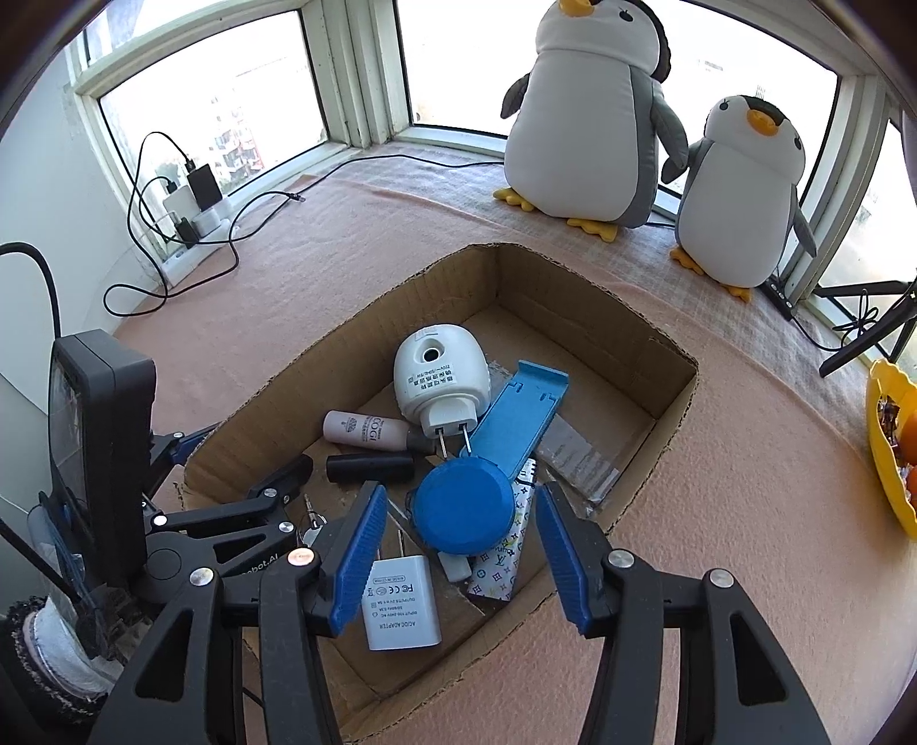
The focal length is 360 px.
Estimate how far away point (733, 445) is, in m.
0.20
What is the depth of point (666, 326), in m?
0.26
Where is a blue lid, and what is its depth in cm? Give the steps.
Position in the image: (463, 508)
Edges: (412, 514), (513, 499)
Apparent size = √((513 − 412)² + (514 − 499)²) = 102 px
True size ≈ 4.9 cm
Depth = focal length × true size ÷ apparent size = 360 × 4.9 ÷ 102 = 17.3 cm
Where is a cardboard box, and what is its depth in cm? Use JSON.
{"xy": [523, 306], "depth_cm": 25.4}
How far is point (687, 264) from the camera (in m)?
0.30
